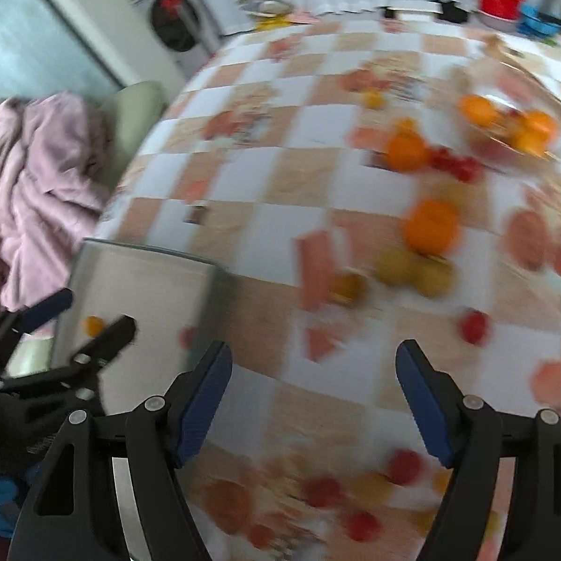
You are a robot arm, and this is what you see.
Input: is the small round fruit at (394,263) less than 2in across
Output: Yes.
Input: in the image, relative to the small red tomato at (404,466), is the patterned cloth at (274,197) left or right?
Output: Left.
Input: Direction check: does moving the patterned cloth at (274,197) to the small round fruit at (394,263) mean going left or right in the image?
Output: Right.
Input: The small red tomato at (404,466) doesn't move, so does the patterned cloth at (274,197) have to travel farther from the camera or closer to the camera to get to it?
Output: Closer.
